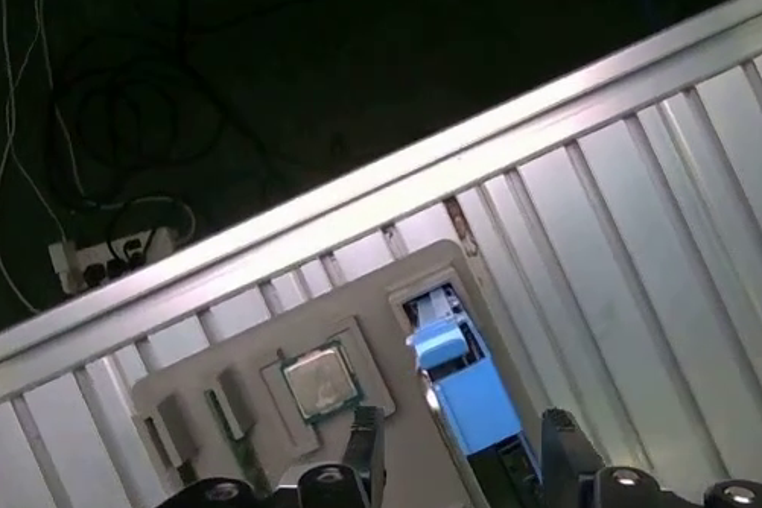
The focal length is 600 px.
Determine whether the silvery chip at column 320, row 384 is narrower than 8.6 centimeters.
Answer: yes
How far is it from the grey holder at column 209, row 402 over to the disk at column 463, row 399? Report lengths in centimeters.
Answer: 18.0 centimeters
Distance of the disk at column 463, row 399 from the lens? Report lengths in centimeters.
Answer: 19.6 centimeters
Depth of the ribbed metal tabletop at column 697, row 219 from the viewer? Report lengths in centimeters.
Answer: 36.1 centimeters
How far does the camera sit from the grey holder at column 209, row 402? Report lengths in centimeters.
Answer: 31.7 centimeters
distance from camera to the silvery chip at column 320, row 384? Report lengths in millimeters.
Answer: 332 millimeters
